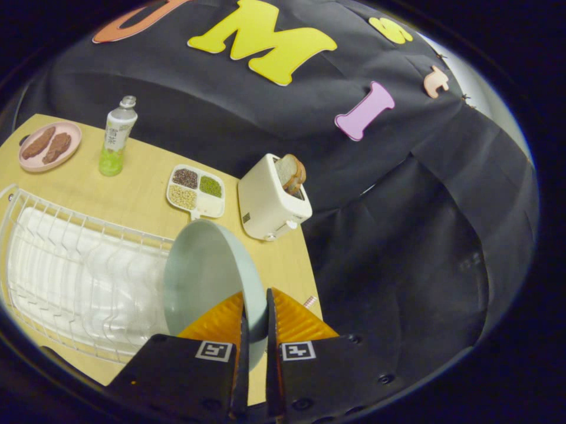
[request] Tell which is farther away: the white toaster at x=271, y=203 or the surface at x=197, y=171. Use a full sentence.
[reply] Between the white toaster at x=271, y=203 and the surface at x=197, y=171, the object deeper in the scene is the surface at x=197, y=171.
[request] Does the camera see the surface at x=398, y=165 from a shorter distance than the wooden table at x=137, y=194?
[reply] No
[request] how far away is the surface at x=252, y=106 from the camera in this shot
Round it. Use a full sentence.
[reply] The estimated depth of the surface at x=252, y=106 from the camera is 48 centimetres.
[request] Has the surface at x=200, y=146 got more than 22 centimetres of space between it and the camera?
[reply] Yes
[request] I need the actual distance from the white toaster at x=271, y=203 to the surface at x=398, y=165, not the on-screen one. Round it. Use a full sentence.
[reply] The Euclidean distance from the white toaster at x=271, y=203 to the surface at x=398, y=165 measures 79 centimetres.
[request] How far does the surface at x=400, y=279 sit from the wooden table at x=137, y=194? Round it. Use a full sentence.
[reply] The estimated distance from the surface at x=400, y=279 to the wooden table at x=137, y=194 is 98 centimetres.
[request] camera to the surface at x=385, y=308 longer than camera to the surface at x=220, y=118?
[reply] Yes
